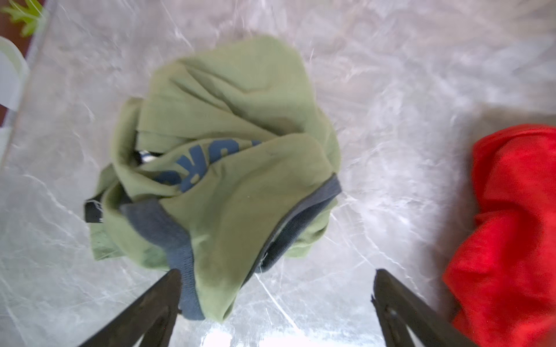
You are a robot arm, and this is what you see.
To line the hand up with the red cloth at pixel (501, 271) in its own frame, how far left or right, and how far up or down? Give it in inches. 7.1 in to the right, then 1.9 in down
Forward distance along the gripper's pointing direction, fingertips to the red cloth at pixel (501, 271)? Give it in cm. about 4.3 cm
